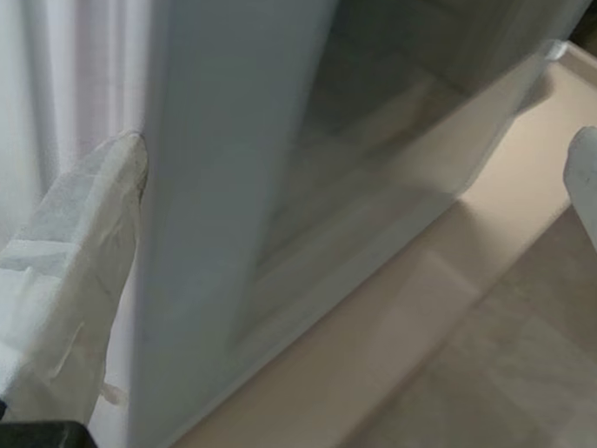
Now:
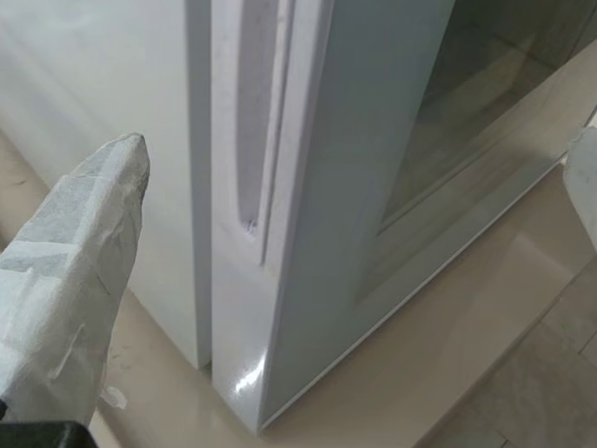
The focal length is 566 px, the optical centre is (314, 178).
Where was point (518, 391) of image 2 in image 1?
[422, 411]
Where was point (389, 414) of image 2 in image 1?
out of view
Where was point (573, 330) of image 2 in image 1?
[476, 350]
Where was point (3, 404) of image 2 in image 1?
on the gripper
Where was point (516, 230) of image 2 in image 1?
[411, 267]
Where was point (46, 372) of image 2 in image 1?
on the gripper
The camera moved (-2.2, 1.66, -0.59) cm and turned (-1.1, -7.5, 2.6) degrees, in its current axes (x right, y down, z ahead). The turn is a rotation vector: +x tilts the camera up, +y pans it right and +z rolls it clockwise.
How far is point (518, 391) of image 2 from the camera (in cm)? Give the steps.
Same point in image 1: (422, 411)
Lens distortion: small
Corrected for the turn = (422, 411) rotated by (1.1, 7.5, -2.6) degrees = (511, 399)
Parallax in y = 399 - 391 = 8 px, too small to triangulate
Depth ≈ 134.5 cm
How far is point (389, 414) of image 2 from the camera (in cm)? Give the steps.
Same point in image 1: out of view, so can't triangulate
Depth ≈ 35.0 cm
